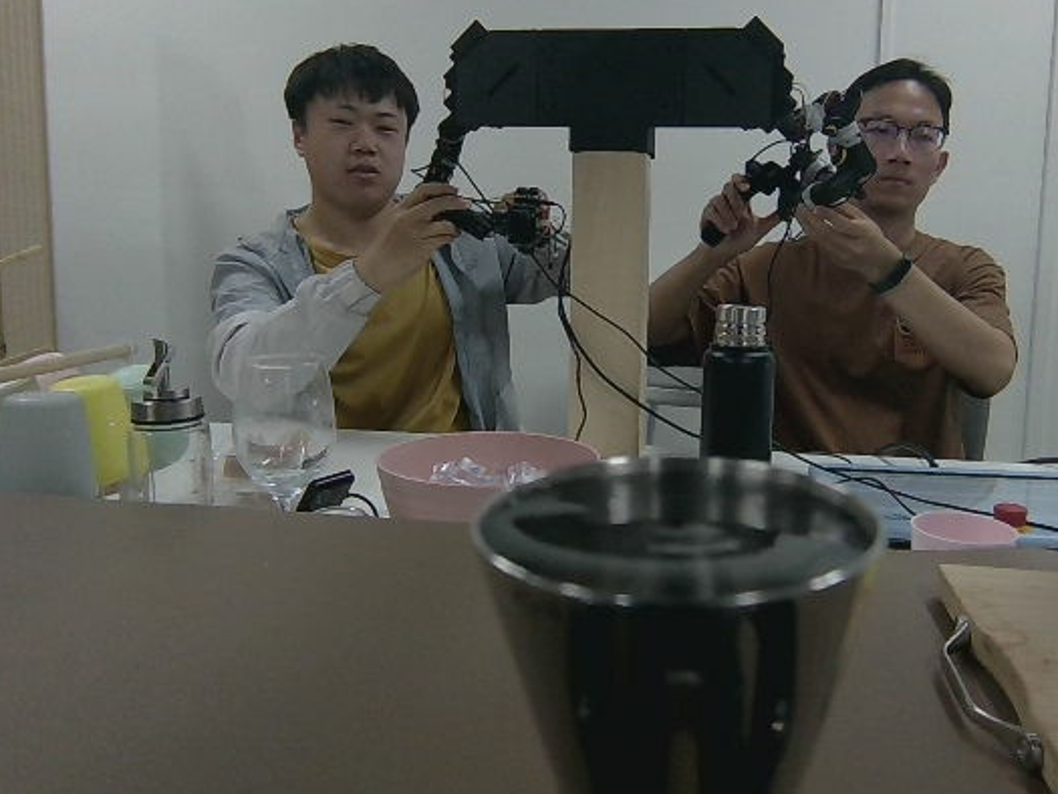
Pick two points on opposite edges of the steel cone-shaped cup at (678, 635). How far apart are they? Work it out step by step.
Real size ≈ 7.3 cm
Endpoints: (508, 635), (843, 635)
Size in the image = 843 − 508 = 335 px
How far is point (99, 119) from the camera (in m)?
2.588
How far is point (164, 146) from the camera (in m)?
2.577
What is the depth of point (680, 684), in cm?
16.8
